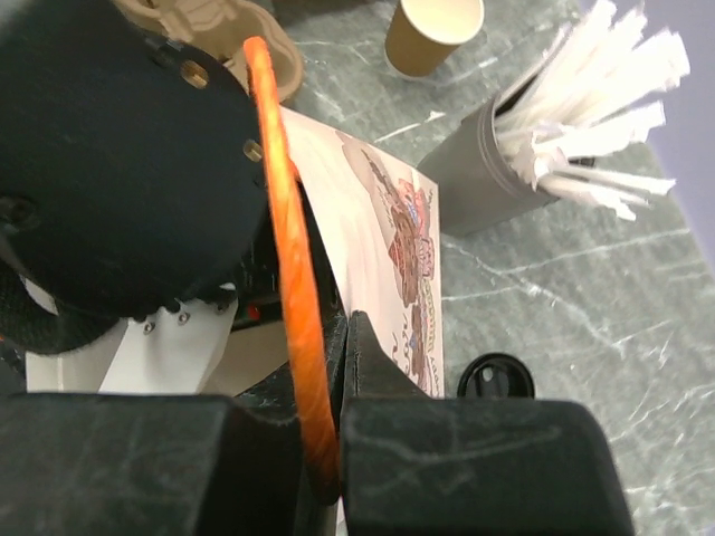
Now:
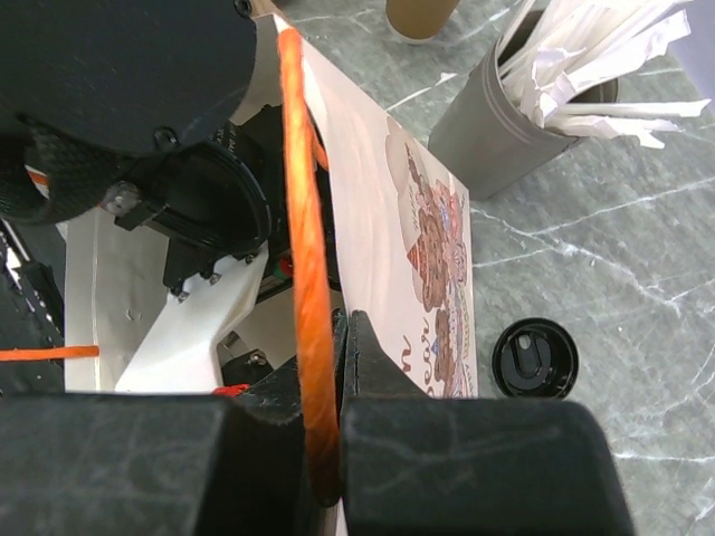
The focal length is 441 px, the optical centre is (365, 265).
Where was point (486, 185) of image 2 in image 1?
[464, 222]
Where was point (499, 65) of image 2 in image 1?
[494, 120]
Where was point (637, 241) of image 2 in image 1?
[592, 287]
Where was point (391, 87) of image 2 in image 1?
[383, 119]
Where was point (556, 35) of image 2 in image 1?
[548, 101]
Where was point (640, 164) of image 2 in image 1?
[600, 216]
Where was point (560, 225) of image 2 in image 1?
[526, 266]
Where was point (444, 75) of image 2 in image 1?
[433, 113]
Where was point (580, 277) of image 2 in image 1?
[541, 316]
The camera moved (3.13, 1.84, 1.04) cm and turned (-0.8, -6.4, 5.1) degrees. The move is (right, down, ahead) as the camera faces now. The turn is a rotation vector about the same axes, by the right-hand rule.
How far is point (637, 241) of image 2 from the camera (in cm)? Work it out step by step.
Same point in image 1: (592, 287)
Lens distortion: small
Corrected for the turn = (592, 287) rotated by (0.8, 6.4, -5.1) degrees = (659, 258)
Shift in x = 659 − 637 = 22 px
Pixels from centre = 659 − 365 = 294 px
Depth = (focal length × move right − pixels from centre × move ahead) / shift = (441 × 3.13 − 294 × 1.04) / 22 = (1380.33 − 305.76) / 22 = 1074.57 / 22 = 48.8 cm
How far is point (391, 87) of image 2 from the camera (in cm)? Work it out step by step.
Same point in image 1: (383, 119)
Lens distortion: small
Corrected for the turn = (383, 119) rotated by (0.8, 6.4, -5.1) degrees = (419, 108)
Shift in x = 419 − 391 = 28 px
Pixels from centre = 419 − 365 = 54 px
Depth = (focal length × move right − pixels from centre × move ahead) / shift = (441 × 3.13 − 54 × 1.04) / 28 = (1380.33 − 56.16) / 28 = 1324.17 / 28 = 47.3 cm
